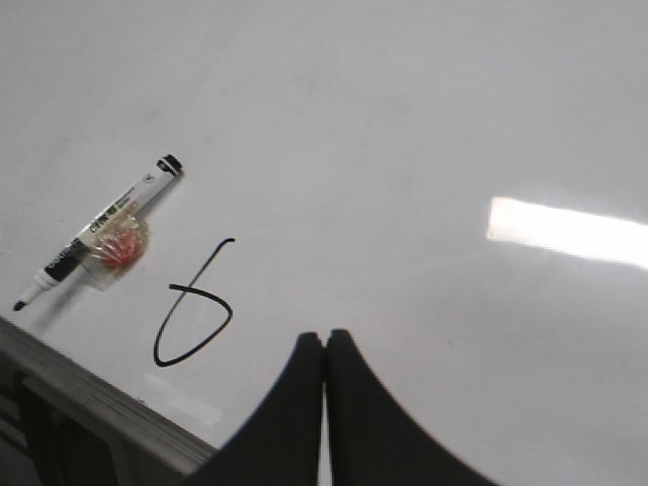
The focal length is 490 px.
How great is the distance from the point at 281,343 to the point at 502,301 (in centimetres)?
11.8

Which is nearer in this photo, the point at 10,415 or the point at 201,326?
the point at 201,326

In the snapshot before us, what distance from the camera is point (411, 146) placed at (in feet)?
0.97

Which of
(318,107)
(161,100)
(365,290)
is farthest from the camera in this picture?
(161,100)

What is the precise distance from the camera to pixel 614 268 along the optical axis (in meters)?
0.23

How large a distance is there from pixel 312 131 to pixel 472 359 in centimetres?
17.6

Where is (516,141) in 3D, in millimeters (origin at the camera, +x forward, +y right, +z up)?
(275, 104, 50)

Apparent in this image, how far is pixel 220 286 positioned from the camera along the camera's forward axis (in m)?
0.30

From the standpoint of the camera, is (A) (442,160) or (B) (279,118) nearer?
(A) (442,160)

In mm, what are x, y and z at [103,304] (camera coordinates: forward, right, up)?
(329, -148, -47)

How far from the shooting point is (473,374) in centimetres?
23.3

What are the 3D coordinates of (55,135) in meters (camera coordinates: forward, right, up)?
(0.423, -0.231, 0.082)

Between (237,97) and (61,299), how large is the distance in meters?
0.19

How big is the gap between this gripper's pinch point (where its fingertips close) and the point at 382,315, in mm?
146

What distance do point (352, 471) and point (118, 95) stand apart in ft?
1.38

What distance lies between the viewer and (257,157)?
335mm

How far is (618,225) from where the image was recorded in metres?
0.24

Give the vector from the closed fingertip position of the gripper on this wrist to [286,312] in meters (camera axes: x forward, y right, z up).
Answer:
(0.163, -0.025, -0.013)

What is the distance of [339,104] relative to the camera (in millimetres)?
329

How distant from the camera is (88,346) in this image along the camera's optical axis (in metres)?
0.32

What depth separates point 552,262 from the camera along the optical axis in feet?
0.79

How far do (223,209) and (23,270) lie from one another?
0.547 feet

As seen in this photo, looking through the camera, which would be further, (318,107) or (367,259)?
(318,107)

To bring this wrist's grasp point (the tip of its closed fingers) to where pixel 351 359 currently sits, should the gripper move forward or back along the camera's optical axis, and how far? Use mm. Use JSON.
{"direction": "back", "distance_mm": 22}

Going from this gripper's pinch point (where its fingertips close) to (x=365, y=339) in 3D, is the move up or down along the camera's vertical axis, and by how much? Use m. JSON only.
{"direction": "down", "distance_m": 0.024}

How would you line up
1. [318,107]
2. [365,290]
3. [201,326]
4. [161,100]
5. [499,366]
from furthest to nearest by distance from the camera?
[161,100]
[318,107]
[201,326]
[365,290]
[499,366]

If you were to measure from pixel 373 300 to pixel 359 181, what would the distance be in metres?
0.07
